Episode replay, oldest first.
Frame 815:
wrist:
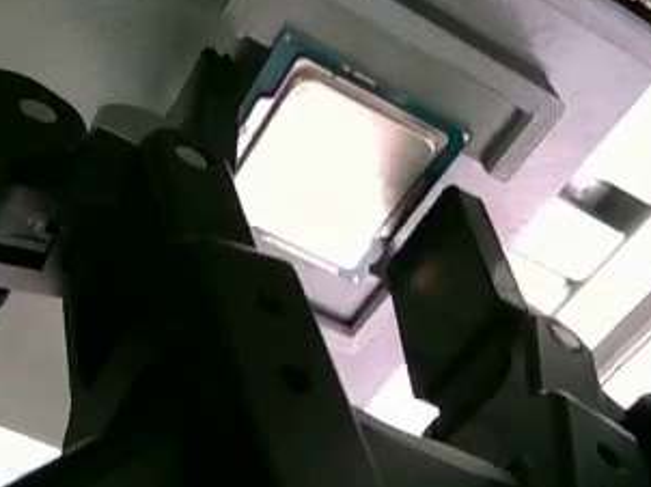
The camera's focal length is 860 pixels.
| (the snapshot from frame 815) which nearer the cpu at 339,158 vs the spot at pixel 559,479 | The spot at pixel 559,479 |
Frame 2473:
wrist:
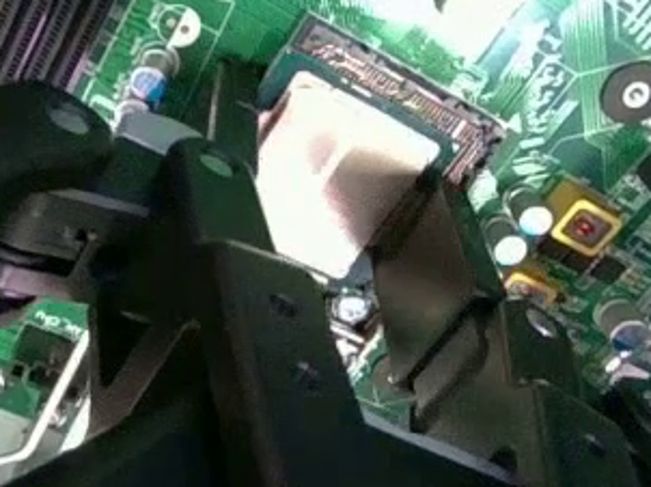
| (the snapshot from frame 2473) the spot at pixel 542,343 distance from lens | 12.3 centimetres |
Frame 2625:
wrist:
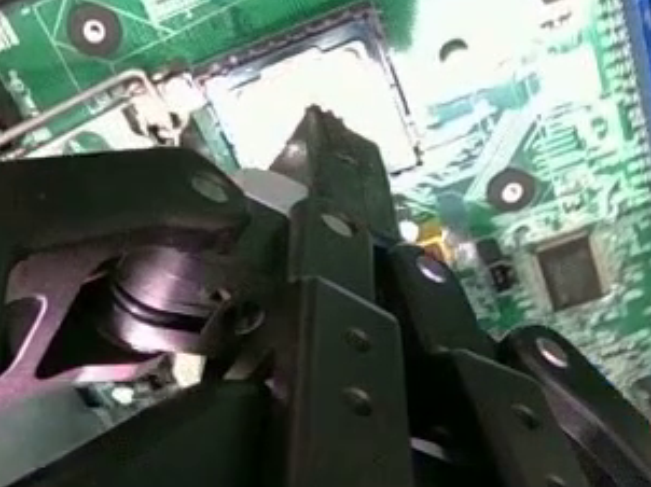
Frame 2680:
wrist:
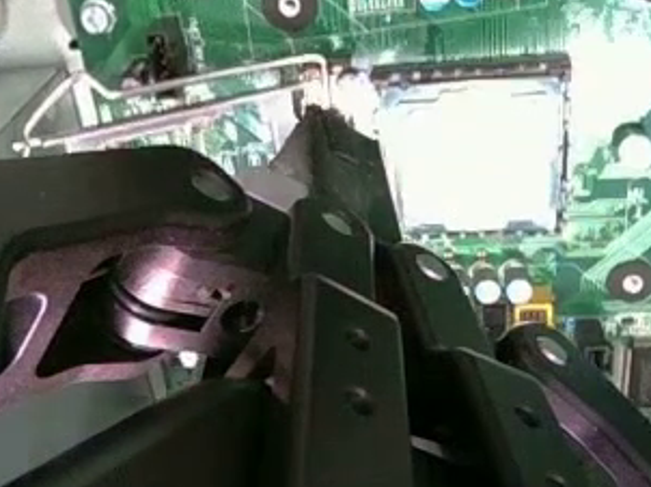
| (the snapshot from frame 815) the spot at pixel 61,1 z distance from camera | 14.3 centimetres |
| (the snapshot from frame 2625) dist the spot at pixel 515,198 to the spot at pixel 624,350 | 6.0 centimetres |
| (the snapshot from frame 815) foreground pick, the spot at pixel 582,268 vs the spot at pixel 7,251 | The spot at pixel 7,251 |
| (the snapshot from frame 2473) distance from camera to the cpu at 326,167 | 15.2 centimetres |
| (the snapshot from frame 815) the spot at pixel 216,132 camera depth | 12.4 centimetres |
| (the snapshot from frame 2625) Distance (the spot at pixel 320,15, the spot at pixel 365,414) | 12.2 centimetres |
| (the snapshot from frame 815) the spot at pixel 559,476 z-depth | 9.3 centimetres |
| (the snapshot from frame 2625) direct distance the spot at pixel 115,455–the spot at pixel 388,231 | 7.6 centimetres |
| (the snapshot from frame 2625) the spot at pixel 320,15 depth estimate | 18.6 centimetres |
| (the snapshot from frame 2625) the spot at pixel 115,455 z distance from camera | 7.4 centimetres |
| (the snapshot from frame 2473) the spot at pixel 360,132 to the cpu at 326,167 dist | 1.0 centimetres |
